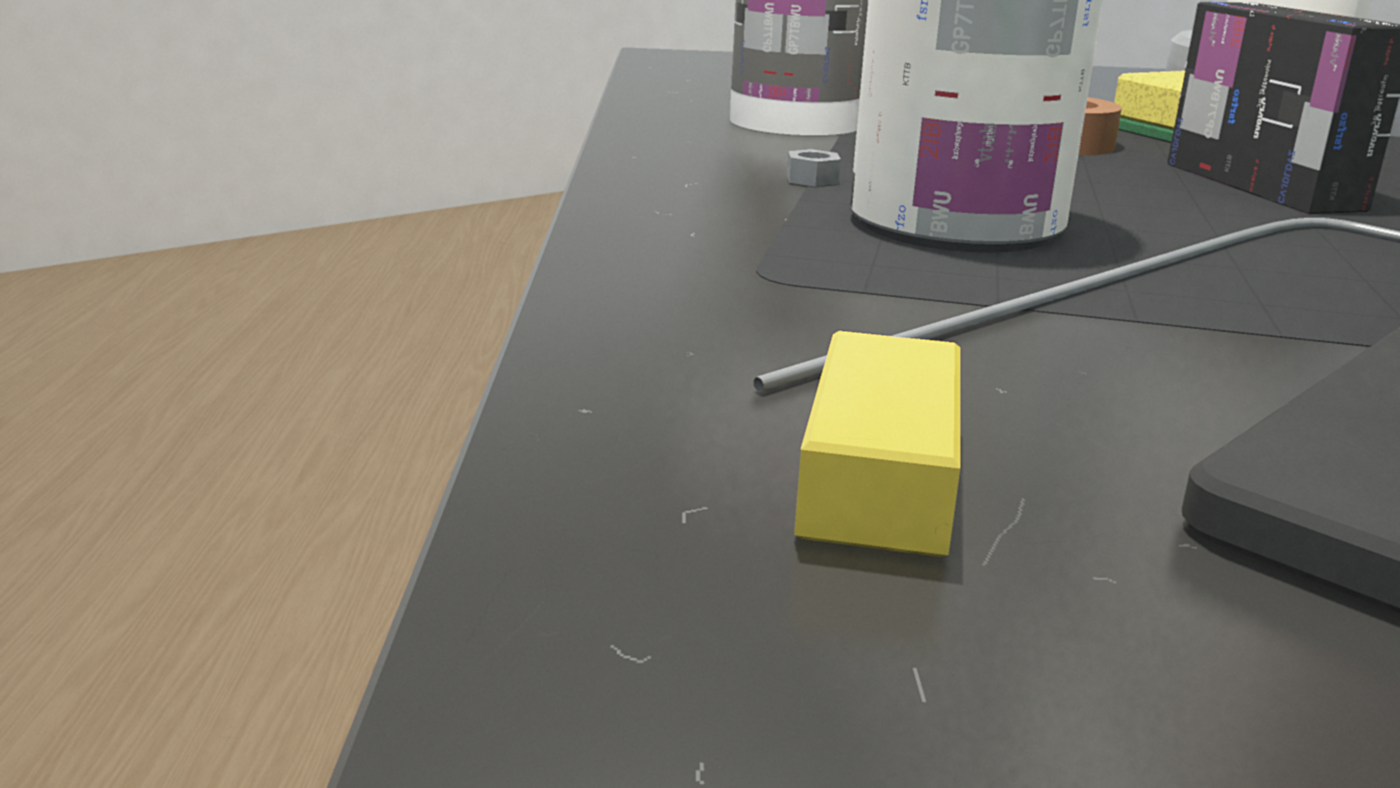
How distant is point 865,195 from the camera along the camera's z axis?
407 mm

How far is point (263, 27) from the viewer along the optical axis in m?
3.157

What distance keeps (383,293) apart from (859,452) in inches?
111.46

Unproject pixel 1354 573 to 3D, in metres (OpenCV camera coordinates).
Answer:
(0.110, 0.030, 0.204)

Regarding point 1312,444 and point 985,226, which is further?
point 985,226

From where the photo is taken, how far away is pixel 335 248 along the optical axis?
10.639 feet

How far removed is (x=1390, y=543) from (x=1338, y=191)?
1.006ft

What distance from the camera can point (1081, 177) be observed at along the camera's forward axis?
50.6 centimetres

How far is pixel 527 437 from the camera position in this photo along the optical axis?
0.253 metres

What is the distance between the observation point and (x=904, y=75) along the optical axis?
1.248ft

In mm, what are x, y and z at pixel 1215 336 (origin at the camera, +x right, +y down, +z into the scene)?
(139, -16, 329)

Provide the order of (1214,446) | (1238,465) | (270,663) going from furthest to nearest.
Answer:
(270,663), (1214,446), (1238,465)

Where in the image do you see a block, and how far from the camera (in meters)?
(883, 446), 0.210 meters

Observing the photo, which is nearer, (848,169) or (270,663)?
(848,169)

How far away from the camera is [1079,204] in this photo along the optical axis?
461 millimetres

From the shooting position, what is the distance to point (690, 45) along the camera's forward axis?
407.1cm

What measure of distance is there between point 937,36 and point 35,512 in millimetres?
1897

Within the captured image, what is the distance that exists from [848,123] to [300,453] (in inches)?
68.11
